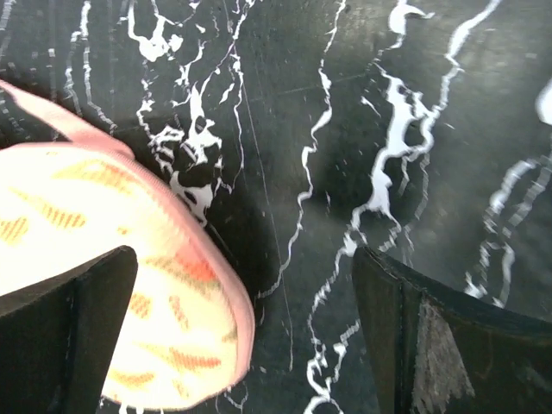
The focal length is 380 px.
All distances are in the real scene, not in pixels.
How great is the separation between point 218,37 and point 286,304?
0.491 feet

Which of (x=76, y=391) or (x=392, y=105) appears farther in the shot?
(x=392, y=105)

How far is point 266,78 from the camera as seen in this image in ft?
0.586

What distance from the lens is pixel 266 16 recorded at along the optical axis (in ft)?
0.555

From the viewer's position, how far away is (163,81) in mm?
193

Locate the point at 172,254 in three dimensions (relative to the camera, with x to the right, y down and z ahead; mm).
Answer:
(-48, 22, 171)

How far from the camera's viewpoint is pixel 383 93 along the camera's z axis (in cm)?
16.7

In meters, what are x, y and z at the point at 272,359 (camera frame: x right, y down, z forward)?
(-0.003, 0.099, 0.242)

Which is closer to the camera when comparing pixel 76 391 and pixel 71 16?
pixel 76 391

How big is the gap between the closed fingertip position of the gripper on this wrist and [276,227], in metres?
0.060

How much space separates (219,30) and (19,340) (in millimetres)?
154

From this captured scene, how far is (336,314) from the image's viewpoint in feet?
0.708

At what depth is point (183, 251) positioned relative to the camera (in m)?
0.171

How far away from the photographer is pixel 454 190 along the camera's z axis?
17.4cm

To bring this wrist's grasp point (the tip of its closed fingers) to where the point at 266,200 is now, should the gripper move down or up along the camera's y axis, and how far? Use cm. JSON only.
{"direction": "up", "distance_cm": 2.2}

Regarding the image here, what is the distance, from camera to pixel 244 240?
21.5 cm

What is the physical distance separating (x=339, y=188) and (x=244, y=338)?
9.2 cm

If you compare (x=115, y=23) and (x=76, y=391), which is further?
(x=115, y=23)

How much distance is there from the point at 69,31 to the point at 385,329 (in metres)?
0.213

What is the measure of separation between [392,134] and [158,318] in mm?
146

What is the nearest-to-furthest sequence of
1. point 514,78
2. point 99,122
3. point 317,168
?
point 514,78, point 317,168, point 99,122

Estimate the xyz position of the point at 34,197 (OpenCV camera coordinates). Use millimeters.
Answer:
(-121, -5, 181)

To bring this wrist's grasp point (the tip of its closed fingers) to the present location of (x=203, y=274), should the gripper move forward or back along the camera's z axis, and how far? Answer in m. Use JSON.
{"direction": "forward", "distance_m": 0.026}

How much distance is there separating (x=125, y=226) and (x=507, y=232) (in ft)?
0.577

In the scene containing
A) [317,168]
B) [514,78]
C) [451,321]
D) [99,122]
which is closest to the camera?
[451,321]

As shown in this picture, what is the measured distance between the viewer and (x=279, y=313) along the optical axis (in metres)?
0.227

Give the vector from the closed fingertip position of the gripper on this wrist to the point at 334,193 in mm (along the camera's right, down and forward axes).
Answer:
(42, -25, 41)
